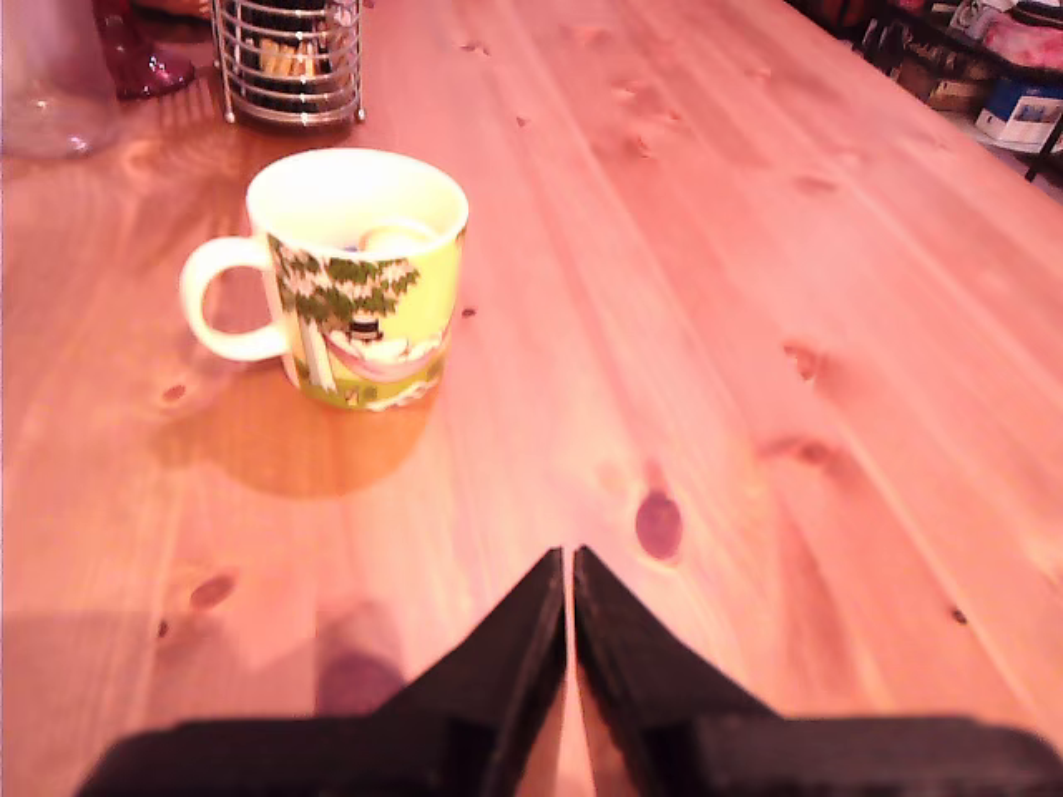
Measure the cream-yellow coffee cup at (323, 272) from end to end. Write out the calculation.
True size ≈ 9.5 cm
Edge pixels: (197, 250), (455, 295)
Size in the image = √((455 − 197)² + (295 − 250)²) = 262 px
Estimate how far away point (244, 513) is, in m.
0.271
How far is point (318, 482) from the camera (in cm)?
28.6
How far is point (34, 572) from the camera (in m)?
0.243
